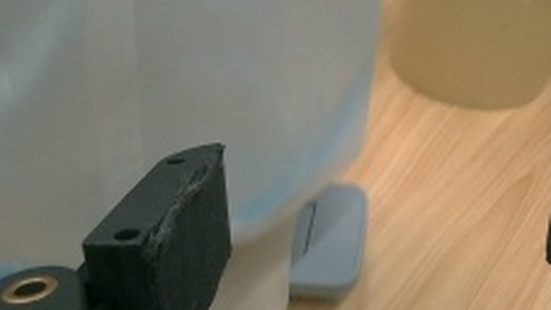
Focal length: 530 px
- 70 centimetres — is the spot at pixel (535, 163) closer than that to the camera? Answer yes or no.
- yes
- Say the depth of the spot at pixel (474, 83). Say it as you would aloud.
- thirty-eight centimetres
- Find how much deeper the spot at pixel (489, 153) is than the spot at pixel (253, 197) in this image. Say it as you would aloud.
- twenty centimetres
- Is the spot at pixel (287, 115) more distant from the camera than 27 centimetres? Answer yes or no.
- no
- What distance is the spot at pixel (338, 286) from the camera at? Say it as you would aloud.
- twenty-five centimetres
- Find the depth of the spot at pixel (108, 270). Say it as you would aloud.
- eight centimetres
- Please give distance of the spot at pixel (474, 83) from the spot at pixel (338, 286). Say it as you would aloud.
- twenty-one centimetres
